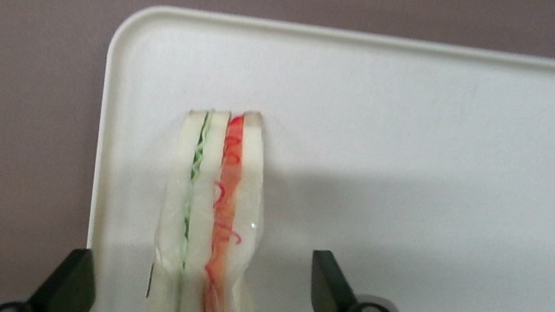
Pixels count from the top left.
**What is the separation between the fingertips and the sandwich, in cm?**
Something like 2.9 centimeters.

